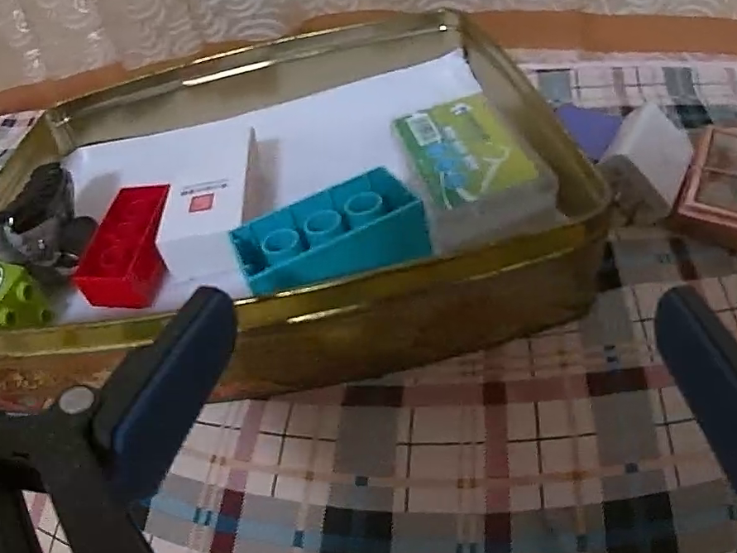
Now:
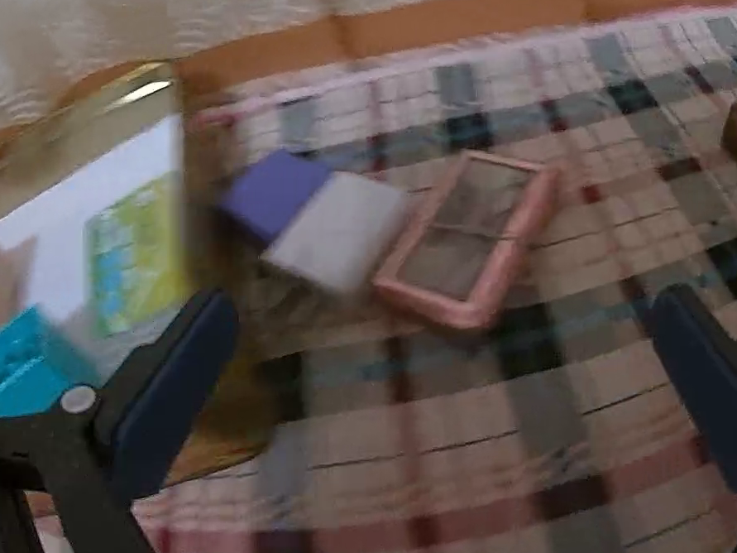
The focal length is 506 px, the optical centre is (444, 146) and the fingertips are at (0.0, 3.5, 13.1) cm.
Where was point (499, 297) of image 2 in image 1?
out of view
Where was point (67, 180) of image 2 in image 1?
[327, 92]
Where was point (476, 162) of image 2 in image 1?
[718, 133]
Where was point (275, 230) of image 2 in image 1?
[599, 149]
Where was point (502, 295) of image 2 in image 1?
out of view
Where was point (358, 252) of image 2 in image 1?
[673, 174]
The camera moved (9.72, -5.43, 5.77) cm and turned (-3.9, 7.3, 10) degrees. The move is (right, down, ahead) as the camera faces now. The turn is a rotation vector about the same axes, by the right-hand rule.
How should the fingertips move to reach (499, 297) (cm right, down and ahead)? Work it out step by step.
Same point in image 1: out of view, so can't triangulate
Depth by eye ≈ 15.3 cm
Right of the camera = (x - centre x) × depth / focal length = (499 - 444) × 15.3 / 506 = 1.7 cm
Down from the camera = (y - centre y) × depth / focal length = (297 - 146) × 15.3 / 506 = 4.6 cm
From the fingertips = (right, down, depth) - fingertips = (1.7, 4.6, 15.3) - (0.0, 3.5, 13.1) = (1.7, 1.1, 2.2) cm
Between the fingers? no
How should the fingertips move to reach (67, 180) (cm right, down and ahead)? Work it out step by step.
Same point in image 1: (327, 92)
Lens distortion: too large to triangulate
Depth by eye ≈ 24.2 cm
Right of the camera ≈ -22.7 cm
Down from the camera ≈ 2.1 cm
From the fingertips = (right, down, depth) - fingertips = (-22.7, 2.1, 24.2) - (0.0, 3.5, 13.1) = (-22.7, -1.4, 11.1) cm
Between the fingers? no
